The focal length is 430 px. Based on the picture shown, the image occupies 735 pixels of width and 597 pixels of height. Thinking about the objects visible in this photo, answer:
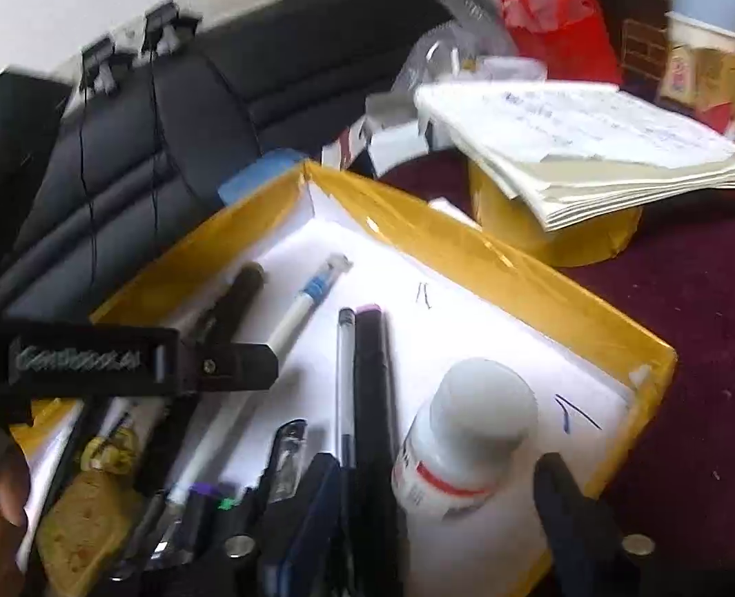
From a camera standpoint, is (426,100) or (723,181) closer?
(723,181)

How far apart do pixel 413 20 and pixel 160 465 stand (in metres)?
1.21

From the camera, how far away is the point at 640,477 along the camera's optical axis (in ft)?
0.43

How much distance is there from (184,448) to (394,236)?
15.3 centimetres

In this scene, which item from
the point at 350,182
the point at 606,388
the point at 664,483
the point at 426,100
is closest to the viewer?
the point at 664,483

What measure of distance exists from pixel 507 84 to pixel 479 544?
0.31 meters

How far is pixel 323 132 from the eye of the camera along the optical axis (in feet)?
3.31

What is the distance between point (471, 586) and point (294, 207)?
0.744 feet

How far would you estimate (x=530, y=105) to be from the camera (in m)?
0.26

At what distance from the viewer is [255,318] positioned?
0.23 meters

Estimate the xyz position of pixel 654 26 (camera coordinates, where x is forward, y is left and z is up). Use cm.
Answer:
(80.8, -74.3, 81.1)

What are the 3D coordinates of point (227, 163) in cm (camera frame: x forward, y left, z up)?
(93.0, 33.6, 32.0)

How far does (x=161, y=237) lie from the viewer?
0.90 meters

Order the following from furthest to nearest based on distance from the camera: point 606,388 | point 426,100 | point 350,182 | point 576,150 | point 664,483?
1. point 426,100
2. point 350,182
3. point 576,150
4. point 606,388
5. point 664,483

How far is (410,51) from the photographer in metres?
1.02

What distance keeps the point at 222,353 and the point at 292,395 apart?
0.179ft

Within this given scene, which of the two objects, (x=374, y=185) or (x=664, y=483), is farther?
(x=374, y=185)

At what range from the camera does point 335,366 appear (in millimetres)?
195

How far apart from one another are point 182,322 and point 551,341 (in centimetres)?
20.4

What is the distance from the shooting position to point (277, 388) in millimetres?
195

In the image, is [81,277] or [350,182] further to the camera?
[81,277]

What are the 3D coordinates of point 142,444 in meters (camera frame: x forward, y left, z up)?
(0.190, 0.121, -0.071)

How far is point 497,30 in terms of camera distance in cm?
89.1
